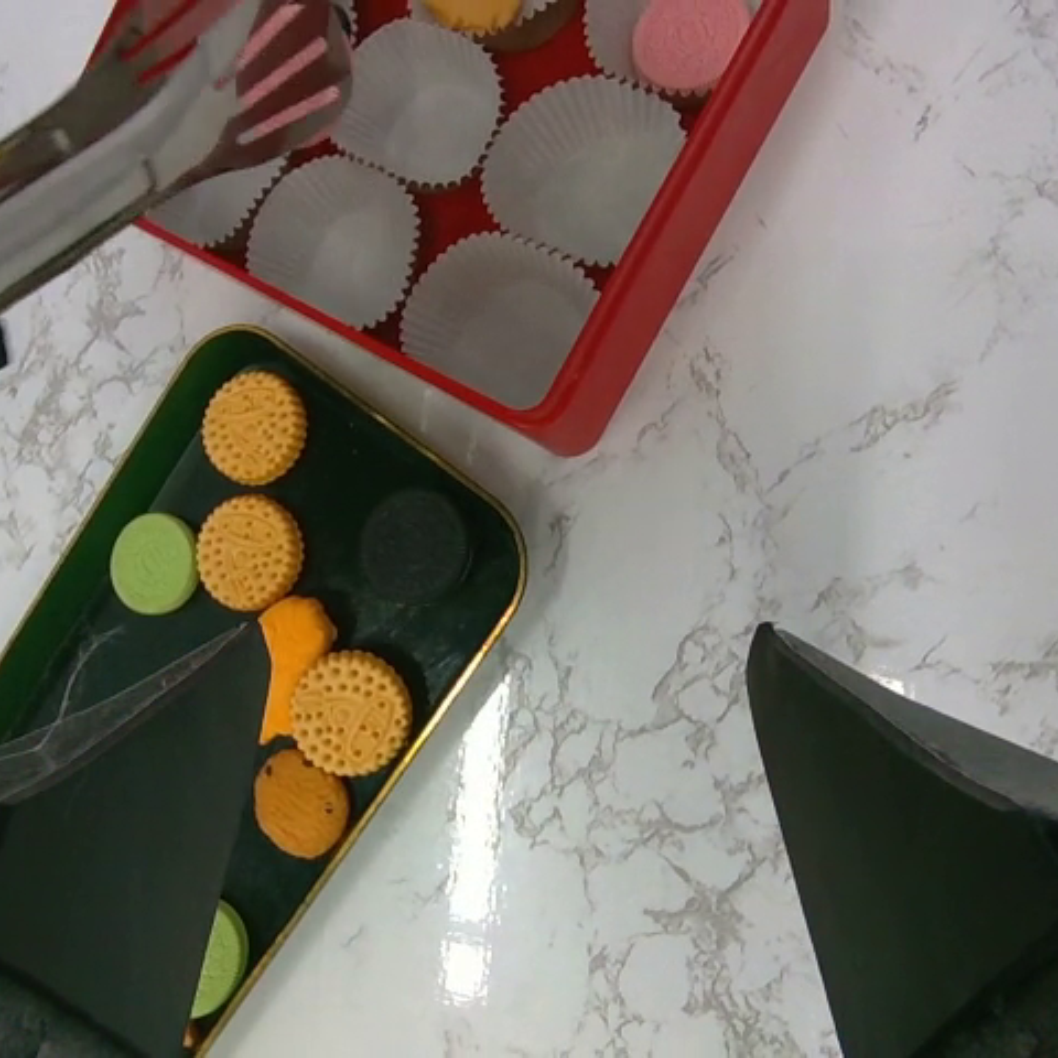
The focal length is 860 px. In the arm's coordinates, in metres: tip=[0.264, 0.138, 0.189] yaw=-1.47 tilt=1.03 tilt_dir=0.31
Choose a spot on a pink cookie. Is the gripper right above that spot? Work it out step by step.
Pink cookie: at (686, 42)
Going straight down, the gripper lands at: (661, 646)
Offset right in the image ≈ 0.019 m
Offset up in the image ≈ 0.225 m
Image right, in the arm's axes = (cos(yaw), sin(yaw)) = (cos(-1.47), sin(-1.47)) = (0.101, -0.995)
Image up, in the arm's axes = (-sin(yaw), cos(yaw)) = (0.995, 0.101)
Move = offset right × image right + offset up × image up = 0.019 × (0.101, -0.995) + 0.225 × (0.995, 0.101) = (0.226, 0.004) m
Target = tip + move = (0.264, 0.138) + (0.226, 0.004) = (0.490, 0.142) m
Distance to move = √(0.226² + 0.004²) = 0.226 m
Lined up (within 0.02 m)? 0.226 ≥ 0.02, so no
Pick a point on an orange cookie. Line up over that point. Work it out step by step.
Orange cookie: at (300, 803)
Going straight down, the gripper lands at: (661, 646)
Offset right in the image ≈ -0.143 m
Offset up in the image ≈ -0.061 m
Image right, in the arm's axes = (cos(yaw), sin(yaw)) = (cos(-1.47), sin(-1.47)) = (0.101, -0.995)
Image up, in the arm's axes = (-sin(yaw), cos(yaw)) = (0.995, 0.101)
Move = offset right × image right + offset up × image up = -0.143 × (0.101, -0.995) + (-0.061) × (0.995, 0.101) = (-0.075, 0.136) m
Target = tip + move = (0.264, 0.138) + (-0.075, 0.136) = (0.189, 0.274) m
Distance to move = √((-0.075)² + 0.136²) = 0.155 m
Lined up to begin with (within 0.02 m)? 0.155 ≥ 0.02, so no
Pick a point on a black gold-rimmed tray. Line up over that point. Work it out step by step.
Black gold-rimmed tray: at (80, 649)
Going straight down, the gripper lands at: (661, 646)
Offset right in the image ≈ -0.263 m
Offset up in the image ≈ 0.000 m
Image right, in the arm's axes = (cos(yaw), sin(yaw)) = (cos(-1.47), sin(-1.47)) = (0.101, -0.995)
Image up, in the arm's axes = (-sin(yaw), cos(yaw)) = (0.995, 0.101)
Move = offset right × image right + offset up × image up = -0.263 × (0.101, -0.995) + 0.000 × (0.995, 0.101) = (-0.027, 0.262) m
Target = tip + move = (0.264, 0.138) + (-0.027, 0.262) = (0.237, 0.400) m
Distance to move = √((-0.027)² + 0.262²) = 0.263 m
Lined up to begin with (within 0.02 m)? 0.263 ≥ 0.02, so no
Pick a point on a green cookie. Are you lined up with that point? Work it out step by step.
Green cookie: at (153, 552)
Going straight down, the gripper lands at: (661, 646)
Offset right in the image ≈ -0.217 m
Offset up in the image ≈ 0.042 m
Image right, in the arm's axes = (cos(yaw), sin(yaw)) = (cos(-1.47), sin(-1.47)) = (0.101, -0.995)
Image up, in the arm's axes = (-sin(yaw), cos(yaw)) = (0.995, 0.101)
Move = offset right × image right + offset up × image up = -0.217 × (0.101, -0.995) + 0.042 × (0.995, 0.101) = (0.020, 0.220) m
Target = tip + move = (0.264, 0.138) + (0.020, 0.220) = (0.284, 0.358) m
Distance to move = √(0.020² + 0.220²) = 0.221 m
Lined up (within 0.02 m)? 0.221 ≥ 0.02, so no
